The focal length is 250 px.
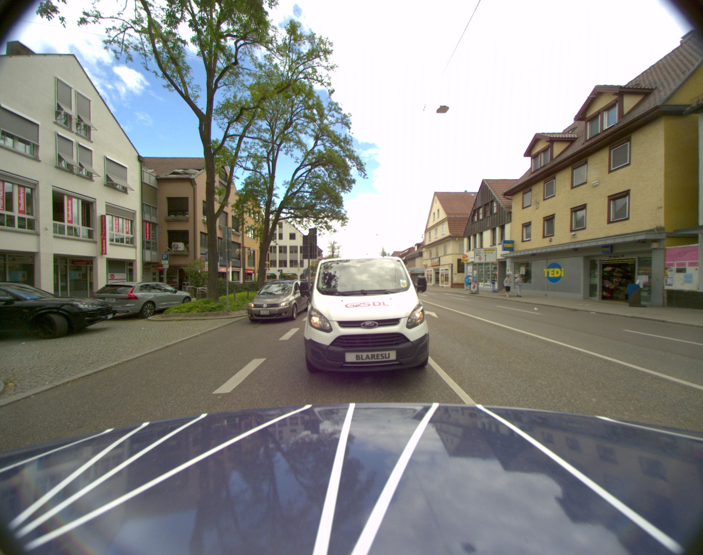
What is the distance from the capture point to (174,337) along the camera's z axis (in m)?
7.58

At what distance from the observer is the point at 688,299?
10.1 metres

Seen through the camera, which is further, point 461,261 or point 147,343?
point 461,261

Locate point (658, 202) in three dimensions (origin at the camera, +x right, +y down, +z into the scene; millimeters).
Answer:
(13763, -3476, 11109)

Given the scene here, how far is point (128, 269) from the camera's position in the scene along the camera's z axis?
2250 cm

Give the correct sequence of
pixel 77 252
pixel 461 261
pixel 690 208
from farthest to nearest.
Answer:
pixel 461 261
pixel 77 252
pixel 690 208

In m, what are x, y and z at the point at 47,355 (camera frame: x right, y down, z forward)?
(-7.51, 1.84, 6.07)

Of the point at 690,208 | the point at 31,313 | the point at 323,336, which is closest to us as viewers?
the point at 323,336

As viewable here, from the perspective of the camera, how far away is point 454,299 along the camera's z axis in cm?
1776

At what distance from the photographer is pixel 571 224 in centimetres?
1558

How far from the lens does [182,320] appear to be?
33.5ft

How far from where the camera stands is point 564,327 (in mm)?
7466

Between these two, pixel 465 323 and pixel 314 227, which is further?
pixel 314 227

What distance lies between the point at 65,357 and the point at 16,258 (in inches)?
620

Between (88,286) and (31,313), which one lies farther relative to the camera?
(88,286)

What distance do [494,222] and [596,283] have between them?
1095 cm

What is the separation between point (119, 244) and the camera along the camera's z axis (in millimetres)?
19093

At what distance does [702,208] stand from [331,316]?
51.4ft

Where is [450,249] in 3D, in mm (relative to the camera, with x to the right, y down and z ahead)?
(13701, -4301, 34715)

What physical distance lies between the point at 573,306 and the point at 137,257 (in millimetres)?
30560

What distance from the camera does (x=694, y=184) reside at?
35.8 feet

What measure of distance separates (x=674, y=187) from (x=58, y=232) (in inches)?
1279

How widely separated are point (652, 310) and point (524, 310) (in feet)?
17.0
